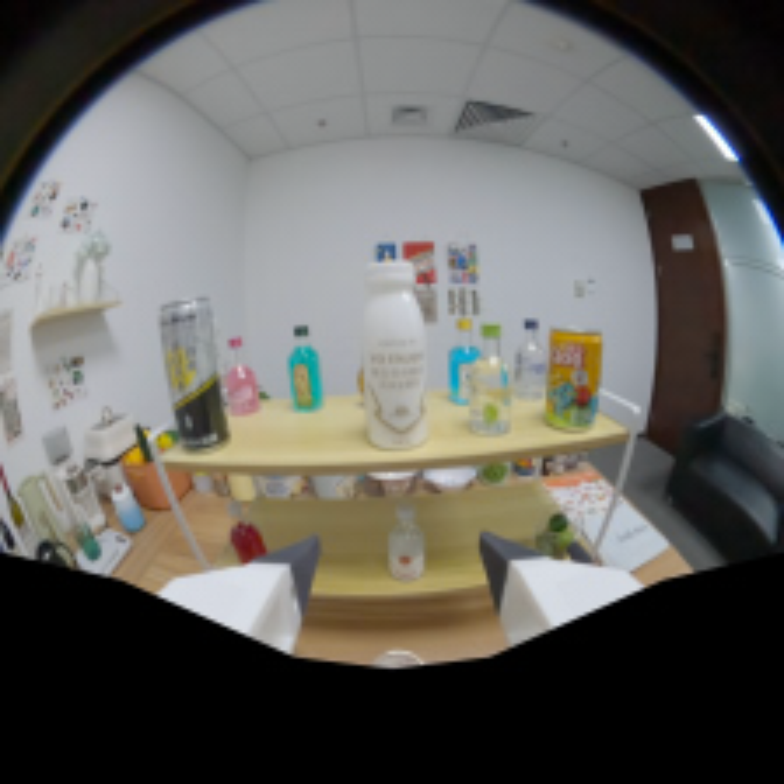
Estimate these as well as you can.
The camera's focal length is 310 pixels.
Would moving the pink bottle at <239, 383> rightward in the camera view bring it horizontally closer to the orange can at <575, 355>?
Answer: yes
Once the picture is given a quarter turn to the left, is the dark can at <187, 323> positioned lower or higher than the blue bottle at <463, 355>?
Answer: lower
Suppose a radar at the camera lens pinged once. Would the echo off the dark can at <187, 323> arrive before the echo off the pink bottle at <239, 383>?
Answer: yes
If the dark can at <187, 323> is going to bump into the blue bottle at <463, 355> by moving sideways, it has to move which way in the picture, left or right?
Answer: right
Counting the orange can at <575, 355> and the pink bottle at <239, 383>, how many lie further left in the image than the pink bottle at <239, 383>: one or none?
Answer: none
